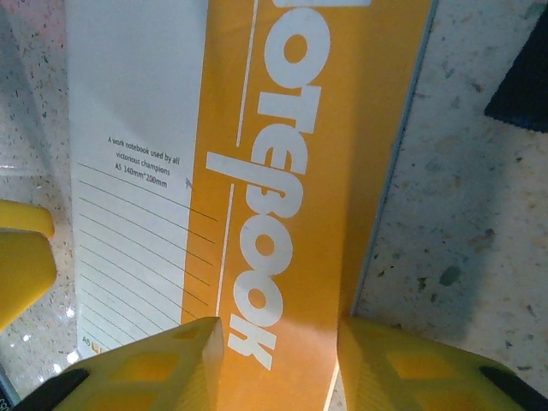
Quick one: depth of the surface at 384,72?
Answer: Roughly 7.5 cm from the viewpoint.
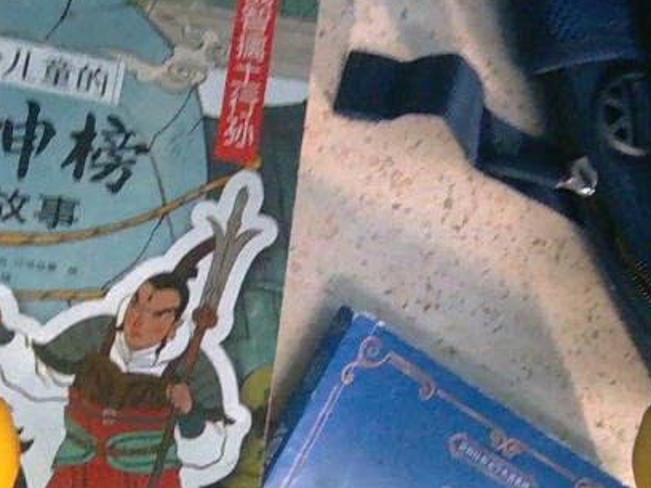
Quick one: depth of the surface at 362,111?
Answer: Roughly 21.6 cm from the viewpoint.
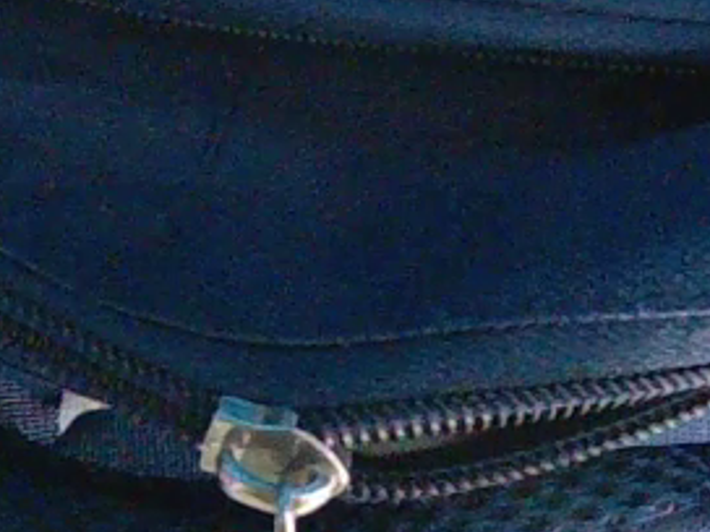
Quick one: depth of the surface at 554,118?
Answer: Roughly 12.6 cm from the viewpoint.
